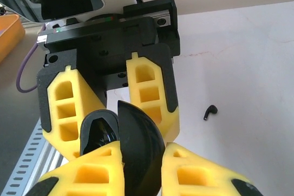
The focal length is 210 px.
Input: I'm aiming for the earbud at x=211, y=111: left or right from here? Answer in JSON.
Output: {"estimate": "right"}
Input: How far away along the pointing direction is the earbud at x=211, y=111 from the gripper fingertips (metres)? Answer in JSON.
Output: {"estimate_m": 0.246}
